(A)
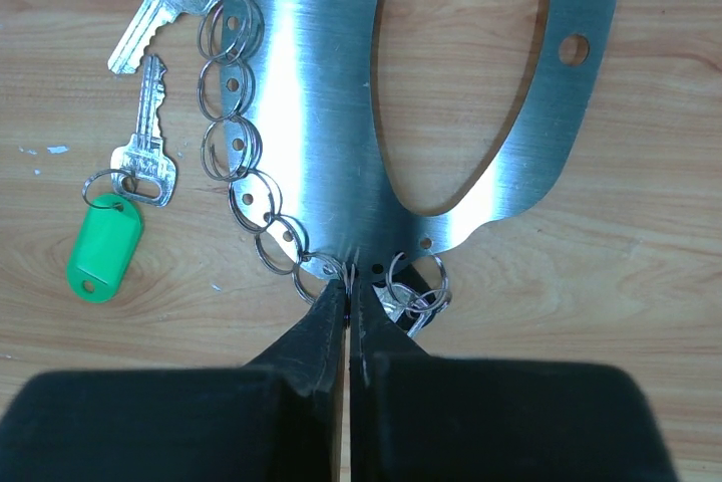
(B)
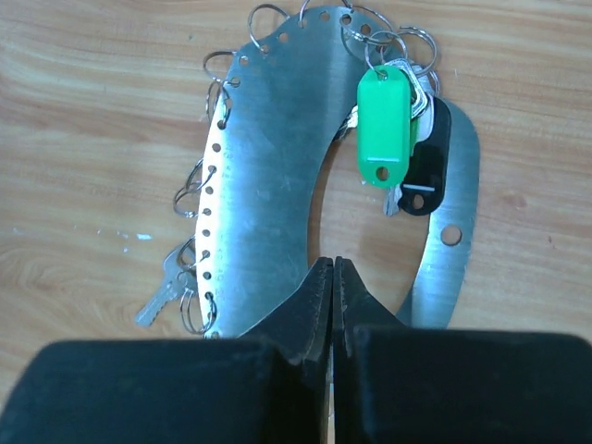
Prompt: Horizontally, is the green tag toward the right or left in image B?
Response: right

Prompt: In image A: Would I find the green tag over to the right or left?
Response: left

